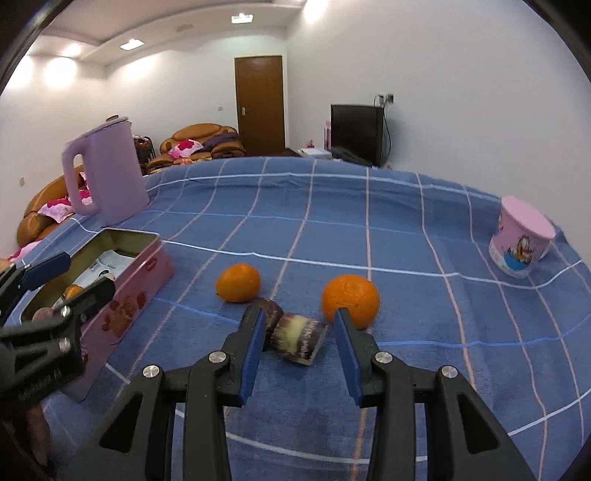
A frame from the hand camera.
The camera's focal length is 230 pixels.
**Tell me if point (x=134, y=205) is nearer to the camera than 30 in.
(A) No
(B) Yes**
B

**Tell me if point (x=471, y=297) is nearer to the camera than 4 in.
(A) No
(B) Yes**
A

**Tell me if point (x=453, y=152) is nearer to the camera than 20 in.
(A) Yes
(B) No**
B

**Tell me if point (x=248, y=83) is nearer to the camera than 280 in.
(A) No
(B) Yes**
B

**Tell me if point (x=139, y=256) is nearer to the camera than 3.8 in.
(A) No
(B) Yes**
A

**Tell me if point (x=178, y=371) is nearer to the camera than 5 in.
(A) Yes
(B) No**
A

